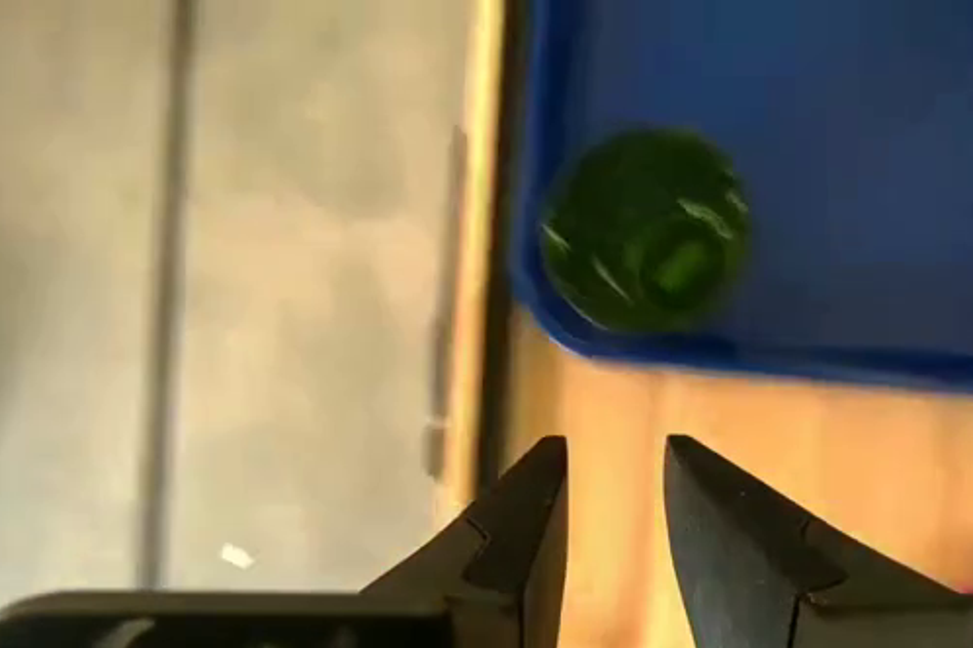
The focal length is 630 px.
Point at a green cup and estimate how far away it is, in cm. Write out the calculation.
Position in the image: (645, 217)
Opposite edges: (542, 231), (747, 231)
Size in pixels = 747 - 542 = 205 px
Actual size ≈ 8.9 cm
Depth = focal length · actual size / size in pixels = 630 · 8.9 / 205 = 27.4 cm
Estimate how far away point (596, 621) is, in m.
0.391
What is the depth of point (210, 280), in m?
1.588
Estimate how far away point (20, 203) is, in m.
1.813
